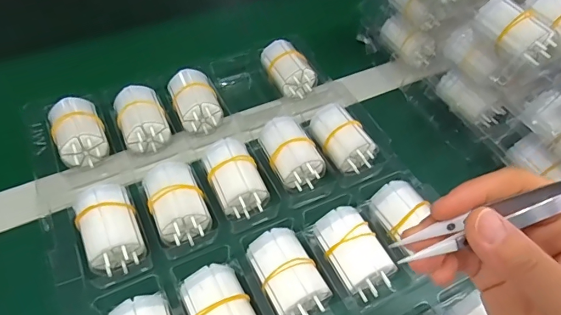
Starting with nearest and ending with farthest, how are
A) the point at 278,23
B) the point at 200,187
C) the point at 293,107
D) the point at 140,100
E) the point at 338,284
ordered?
the point at 338,284 → the point at 200,187 → the point at 140,100 → the point at 293,107 → the point at 278,23

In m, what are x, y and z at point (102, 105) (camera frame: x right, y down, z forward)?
(-0.164, -0.048, 0.394)

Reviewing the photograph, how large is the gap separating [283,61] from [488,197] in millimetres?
273

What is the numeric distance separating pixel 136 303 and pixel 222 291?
54 millimetres

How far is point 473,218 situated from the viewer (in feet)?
0.578

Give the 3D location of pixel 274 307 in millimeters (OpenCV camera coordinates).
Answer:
(-4, 100, 285)

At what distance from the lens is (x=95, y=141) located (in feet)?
1.165

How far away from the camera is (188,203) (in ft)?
1.038

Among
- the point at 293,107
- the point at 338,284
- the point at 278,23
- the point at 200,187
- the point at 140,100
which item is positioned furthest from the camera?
the point at 278,23

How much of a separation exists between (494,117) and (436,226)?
10.18 inches

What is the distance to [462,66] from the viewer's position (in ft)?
1.313

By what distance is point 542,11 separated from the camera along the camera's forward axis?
37.0 centimetres

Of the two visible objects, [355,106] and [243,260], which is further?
[355,106]

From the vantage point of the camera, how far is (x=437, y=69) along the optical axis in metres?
0.425

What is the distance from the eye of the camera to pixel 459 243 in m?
0.186

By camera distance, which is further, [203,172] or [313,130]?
[313,130]

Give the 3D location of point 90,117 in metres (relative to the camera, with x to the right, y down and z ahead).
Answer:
(-0.164, -0.034, 0.368)

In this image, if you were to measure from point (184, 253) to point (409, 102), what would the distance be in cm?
27.2

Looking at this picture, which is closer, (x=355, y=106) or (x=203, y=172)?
(x=203, y=172)

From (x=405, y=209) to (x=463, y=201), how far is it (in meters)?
0.132

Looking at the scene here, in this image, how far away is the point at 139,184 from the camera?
0.336 metres

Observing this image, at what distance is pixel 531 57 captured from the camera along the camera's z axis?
0.348 m
